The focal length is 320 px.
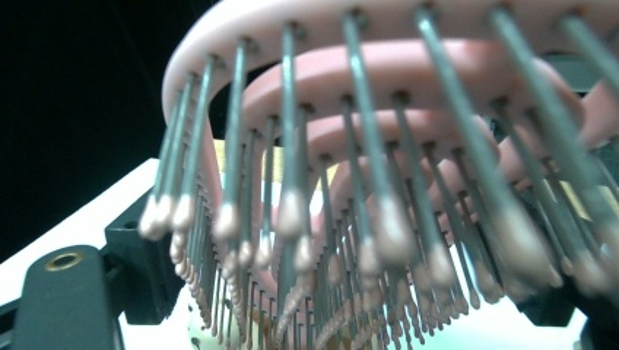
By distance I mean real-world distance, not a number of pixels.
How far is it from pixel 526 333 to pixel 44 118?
1177 mm

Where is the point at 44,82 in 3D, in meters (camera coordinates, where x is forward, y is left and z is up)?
(0.891, 0.748, 0.261)

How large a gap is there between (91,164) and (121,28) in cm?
46.6

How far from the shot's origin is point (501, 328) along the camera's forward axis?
206 mm

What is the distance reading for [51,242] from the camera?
1.203 ft

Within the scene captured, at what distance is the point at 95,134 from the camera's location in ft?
3.447

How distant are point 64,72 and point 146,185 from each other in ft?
2.568

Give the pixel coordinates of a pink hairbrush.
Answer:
(378,146)

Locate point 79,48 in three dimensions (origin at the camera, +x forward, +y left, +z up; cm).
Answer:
(95.7, 69.8, 38.3)

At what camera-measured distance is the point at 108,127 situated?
108.2 cm

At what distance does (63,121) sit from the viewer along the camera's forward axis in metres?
0.958

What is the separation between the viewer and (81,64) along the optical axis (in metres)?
0.971

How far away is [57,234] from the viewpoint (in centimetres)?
37.6

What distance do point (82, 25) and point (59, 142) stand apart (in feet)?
1.186

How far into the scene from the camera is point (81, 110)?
0.996 m
